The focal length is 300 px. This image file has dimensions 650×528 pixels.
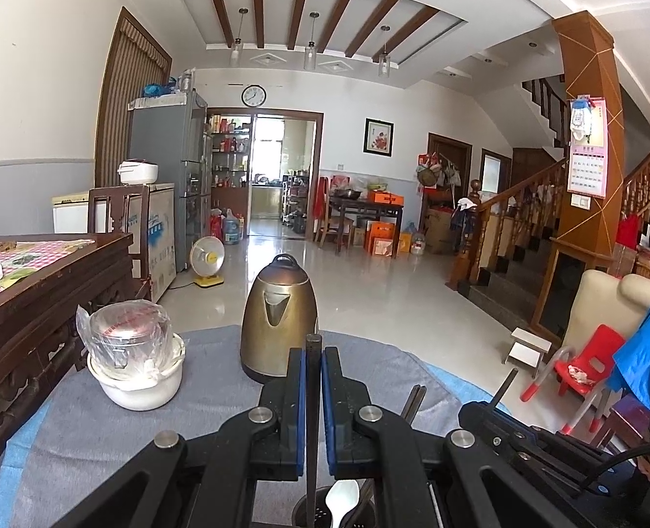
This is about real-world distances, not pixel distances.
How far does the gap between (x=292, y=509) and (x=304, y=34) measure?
12.998 feet

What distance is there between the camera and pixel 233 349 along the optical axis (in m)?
0.62

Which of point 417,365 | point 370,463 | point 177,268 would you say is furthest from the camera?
point 177,268

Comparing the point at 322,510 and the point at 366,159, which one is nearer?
the point at 322,510

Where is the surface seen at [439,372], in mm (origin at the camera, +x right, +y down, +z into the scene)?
(259, 238, 606)

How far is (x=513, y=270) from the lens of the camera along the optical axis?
2.77 meters

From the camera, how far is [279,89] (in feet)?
12.97

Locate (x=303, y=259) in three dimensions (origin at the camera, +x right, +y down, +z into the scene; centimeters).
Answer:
(-25.5, -5.0, 361.7)

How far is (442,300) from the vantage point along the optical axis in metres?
2.74

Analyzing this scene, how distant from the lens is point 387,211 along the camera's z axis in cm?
412.4

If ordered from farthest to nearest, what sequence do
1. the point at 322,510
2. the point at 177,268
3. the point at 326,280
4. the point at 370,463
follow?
the point at 326,280 > the point at 177,268 > the point at 322,510 > the point at 370,463

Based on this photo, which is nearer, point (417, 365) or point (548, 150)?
point (417, 365)

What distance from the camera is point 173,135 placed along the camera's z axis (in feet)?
7.70

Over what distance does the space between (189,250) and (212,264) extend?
0.50 meters

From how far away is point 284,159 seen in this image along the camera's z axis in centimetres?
456.2

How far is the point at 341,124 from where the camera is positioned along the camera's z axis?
4289 mm

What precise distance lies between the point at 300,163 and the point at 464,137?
2.98 meters

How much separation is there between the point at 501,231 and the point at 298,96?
133.01 inches

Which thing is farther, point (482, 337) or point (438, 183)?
point (438, 183)

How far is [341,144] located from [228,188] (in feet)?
6.05

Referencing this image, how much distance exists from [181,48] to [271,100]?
1.62 meters

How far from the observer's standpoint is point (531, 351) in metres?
1.54

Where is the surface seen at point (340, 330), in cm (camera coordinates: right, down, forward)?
(10.7, 45.5, 201.8)
